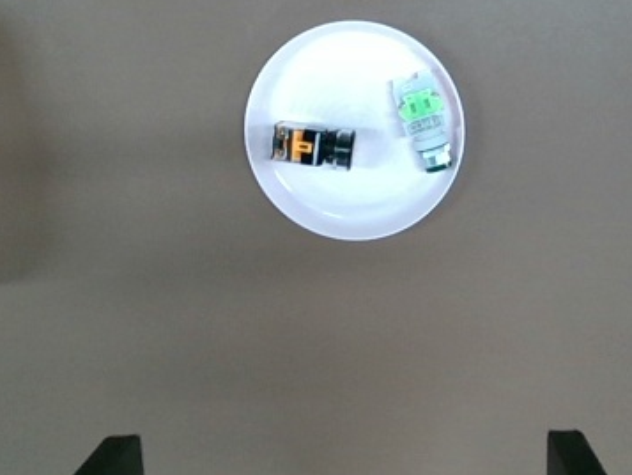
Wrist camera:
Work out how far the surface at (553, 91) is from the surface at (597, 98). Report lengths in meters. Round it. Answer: Just about 0.04 m.
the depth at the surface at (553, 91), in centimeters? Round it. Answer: It's about 55 cm away.
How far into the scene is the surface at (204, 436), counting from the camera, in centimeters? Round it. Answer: 69 cm from the camera.
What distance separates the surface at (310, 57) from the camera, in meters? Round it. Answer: Close to 0.56 m.
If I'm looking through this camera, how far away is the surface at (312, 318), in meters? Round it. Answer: About 0.64 m.
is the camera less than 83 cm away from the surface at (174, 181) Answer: Yes
